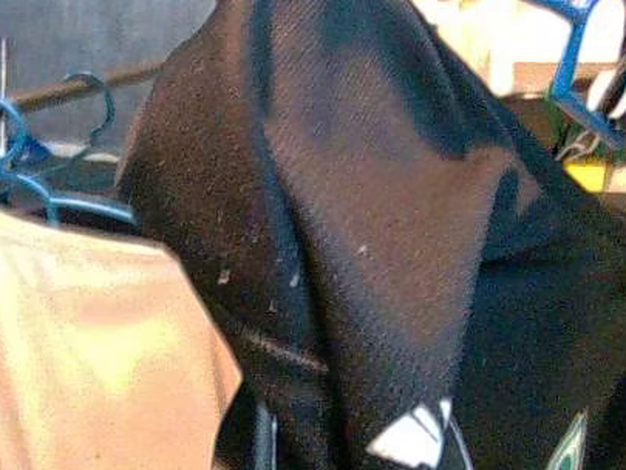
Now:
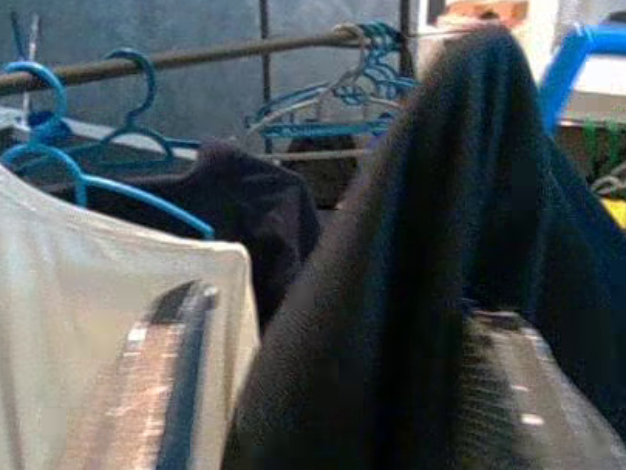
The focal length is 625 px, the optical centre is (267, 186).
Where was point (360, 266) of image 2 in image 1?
moved
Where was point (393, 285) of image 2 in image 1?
moved
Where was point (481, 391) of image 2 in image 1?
on the gripper
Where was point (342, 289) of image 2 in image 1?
moved
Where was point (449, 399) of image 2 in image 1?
on the gripper
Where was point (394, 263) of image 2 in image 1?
moved
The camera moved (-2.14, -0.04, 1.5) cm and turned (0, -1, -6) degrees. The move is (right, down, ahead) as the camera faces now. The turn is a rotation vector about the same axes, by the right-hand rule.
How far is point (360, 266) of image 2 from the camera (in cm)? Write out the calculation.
Match in image 1: it moved, so can't triangulate
Depth by eye ≈ 9.3 cm
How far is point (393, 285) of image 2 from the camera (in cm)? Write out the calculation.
Match in image 1: it moved, so can't triangulate
Depth by eye ≈ 9.7 cm
